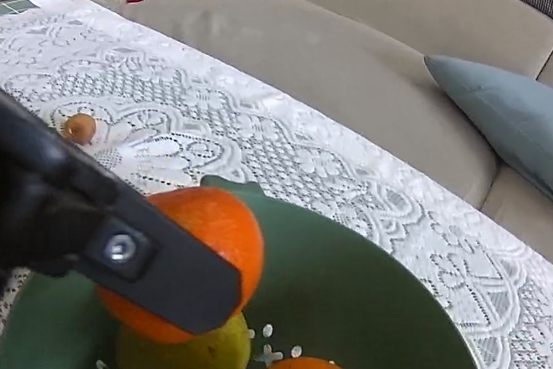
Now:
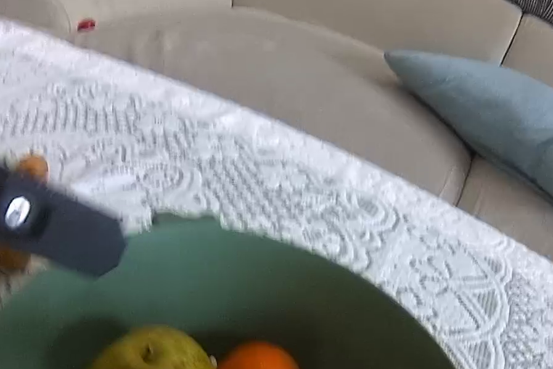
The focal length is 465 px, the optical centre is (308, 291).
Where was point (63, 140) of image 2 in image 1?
[110, 104]
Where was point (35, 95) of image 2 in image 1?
[84, 60]
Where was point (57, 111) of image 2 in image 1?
[105, 78]
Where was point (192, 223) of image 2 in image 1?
[239, 192]
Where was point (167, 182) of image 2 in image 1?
[208, 156]
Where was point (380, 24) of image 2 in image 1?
[422, 27]
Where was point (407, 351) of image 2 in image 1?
[423, 327]
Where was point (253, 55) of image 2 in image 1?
[297, 44]
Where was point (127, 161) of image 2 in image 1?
[172, 132]
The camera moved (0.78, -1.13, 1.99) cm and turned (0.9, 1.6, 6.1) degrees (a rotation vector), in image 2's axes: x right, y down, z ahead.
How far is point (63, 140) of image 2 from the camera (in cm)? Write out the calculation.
Same point in image 1: (110, 104)
Lens distortion: too large to triangulate
Depth ~ 38.0 cm
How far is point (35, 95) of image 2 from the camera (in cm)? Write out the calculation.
Same point in image 1: (84, 60)
Lens distortion: too large to triangulate
Depth ~ 43.3 cm
